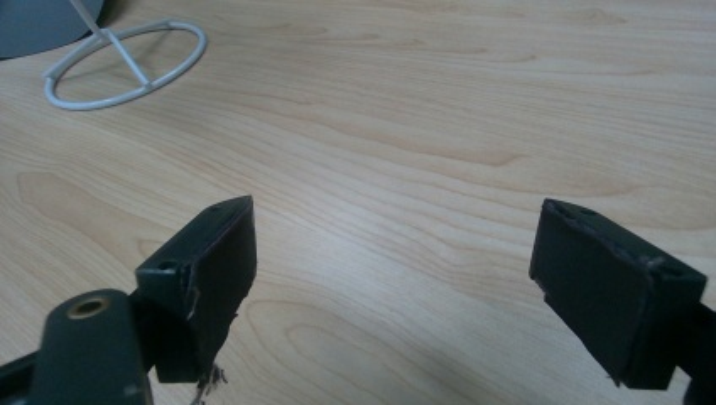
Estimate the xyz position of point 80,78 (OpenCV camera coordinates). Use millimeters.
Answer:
(-242, -108, 317)

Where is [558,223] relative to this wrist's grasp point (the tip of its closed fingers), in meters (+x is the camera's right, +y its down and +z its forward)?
(0.039, -0.001, -0.024)

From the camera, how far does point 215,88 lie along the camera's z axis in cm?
27.2

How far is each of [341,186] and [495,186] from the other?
0.075 meters

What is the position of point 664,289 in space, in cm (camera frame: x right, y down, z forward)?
(5.2, 1.5, 6.2)

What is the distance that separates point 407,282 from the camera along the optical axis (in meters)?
0.149

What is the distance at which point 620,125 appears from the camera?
0.189 m

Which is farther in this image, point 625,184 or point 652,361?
point 625,184

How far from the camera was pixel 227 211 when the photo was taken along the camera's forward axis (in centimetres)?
8.5

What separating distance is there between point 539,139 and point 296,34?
0.220m

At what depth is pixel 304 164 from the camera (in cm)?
20.4

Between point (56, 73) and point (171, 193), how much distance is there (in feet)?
0.739

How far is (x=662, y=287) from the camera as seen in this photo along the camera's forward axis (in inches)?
2.42

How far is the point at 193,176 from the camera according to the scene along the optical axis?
21.1 centimetres

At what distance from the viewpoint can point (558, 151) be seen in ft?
0.604

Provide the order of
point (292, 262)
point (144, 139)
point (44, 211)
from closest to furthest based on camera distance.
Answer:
point (292, 262) < point (44, 211) < point (144, 139)

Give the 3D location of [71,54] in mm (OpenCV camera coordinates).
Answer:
(-257, -133, 328)

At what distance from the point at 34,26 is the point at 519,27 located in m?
0.465

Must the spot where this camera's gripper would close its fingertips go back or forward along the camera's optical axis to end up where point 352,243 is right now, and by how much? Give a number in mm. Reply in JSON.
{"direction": "forward", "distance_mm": 53}

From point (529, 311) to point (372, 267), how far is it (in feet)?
0.204

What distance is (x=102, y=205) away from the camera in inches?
8.11

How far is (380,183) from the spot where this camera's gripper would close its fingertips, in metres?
0.076

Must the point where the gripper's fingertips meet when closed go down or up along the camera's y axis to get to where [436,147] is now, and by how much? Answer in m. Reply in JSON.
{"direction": "up", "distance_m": 0.036}

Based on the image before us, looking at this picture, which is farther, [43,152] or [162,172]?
[43,152]

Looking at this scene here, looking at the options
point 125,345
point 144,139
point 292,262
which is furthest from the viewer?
point 144,139

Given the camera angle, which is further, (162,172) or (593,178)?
(162,172)

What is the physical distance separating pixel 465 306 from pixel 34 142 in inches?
12.10
